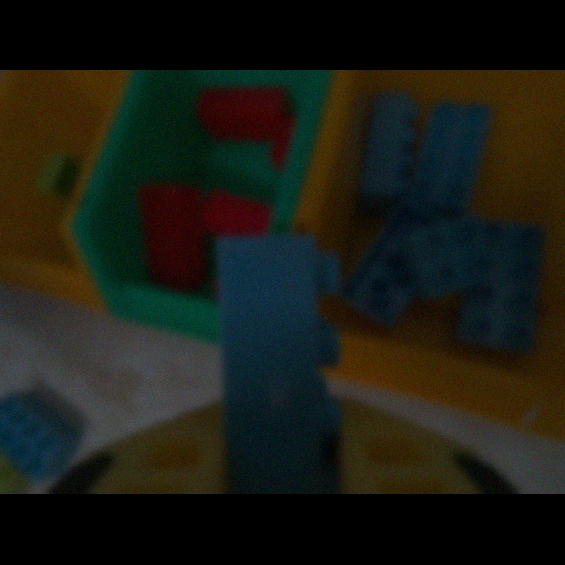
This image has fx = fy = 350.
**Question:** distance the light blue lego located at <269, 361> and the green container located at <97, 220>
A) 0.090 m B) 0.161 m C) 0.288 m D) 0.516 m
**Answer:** B

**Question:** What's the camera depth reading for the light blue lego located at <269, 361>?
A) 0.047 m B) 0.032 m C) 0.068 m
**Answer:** C

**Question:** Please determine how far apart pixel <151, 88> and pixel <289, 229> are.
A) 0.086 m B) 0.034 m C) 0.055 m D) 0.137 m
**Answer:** D

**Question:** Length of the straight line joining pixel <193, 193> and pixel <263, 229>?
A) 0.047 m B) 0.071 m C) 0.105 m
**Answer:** A

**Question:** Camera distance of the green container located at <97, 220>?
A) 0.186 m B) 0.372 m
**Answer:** A

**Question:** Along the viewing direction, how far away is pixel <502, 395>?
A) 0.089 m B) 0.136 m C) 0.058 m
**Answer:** B

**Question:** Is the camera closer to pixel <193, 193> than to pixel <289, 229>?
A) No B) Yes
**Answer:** A

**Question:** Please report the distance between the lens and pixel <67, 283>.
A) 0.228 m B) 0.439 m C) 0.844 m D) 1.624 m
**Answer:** A

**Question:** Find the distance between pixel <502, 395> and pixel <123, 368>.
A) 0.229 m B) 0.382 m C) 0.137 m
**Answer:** A

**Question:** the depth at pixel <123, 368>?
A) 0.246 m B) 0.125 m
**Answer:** A

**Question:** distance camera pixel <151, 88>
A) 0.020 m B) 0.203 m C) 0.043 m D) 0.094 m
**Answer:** B

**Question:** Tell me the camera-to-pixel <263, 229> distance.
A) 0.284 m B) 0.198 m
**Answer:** B

